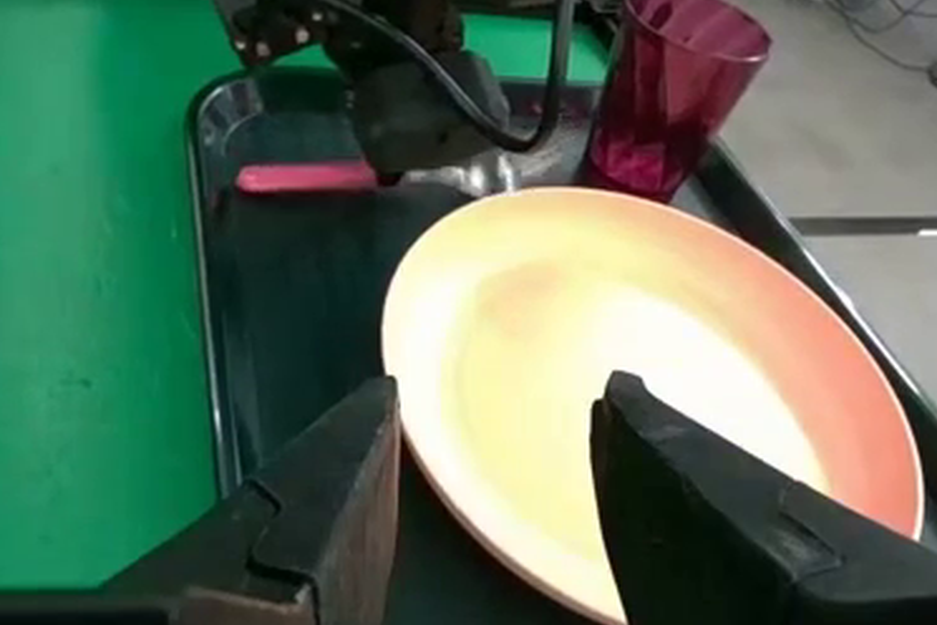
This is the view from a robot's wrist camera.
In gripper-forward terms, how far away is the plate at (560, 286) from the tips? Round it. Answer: The forward distance from the fingertips along the gripper's axis to the plate at (560, 286) is 31 cm.
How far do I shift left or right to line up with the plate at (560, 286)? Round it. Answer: To line the gripper up with the plate at (560, 286), it needs to move 5 cm right.
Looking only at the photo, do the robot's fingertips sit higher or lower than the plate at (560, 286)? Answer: In the photo, the robot's fingertips appear lower than the plate at (560, 286).
